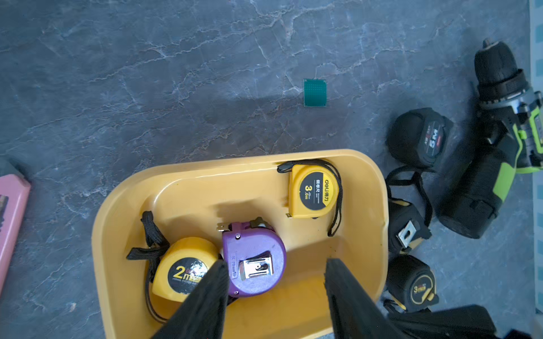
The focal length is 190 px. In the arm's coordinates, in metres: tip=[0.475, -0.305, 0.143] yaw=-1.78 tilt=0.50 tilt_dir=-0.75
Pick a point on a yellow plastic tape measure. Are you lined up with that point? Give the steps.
Yellow plastic tape measure: pixel (187, 260)
Going straight down, the gripper lands at: (243, 208)
Error right in the picture ≈ -0.055 m
Error up in the picture ≈ -0.038 m
Picture right, in the arm's axes = (cos(yaw), sin(yaw)) = (cos(-1.78), sin(-1.78)) = (-0.208, -0.978)
Picture up, in the arm's axes = (-sin(yaw), cos(yaw)) = (0.978, -0.208)
Move = error right * picture right + error up * picture up = -0.055 * (-0.208, -0.978) + (-0.038) * (0.978, -0.208) = (-0.026, 0.062) m
New position = tip + move = (0.475, -0.305) + (-0.026, 0.062) = (0.449, -0.243) m
Length of the move = sqrt((-0.026)^2 + 0.062^2) = 0.067 m
Lined up (within 0.02 m)? 0.067 >= 0.02, so no
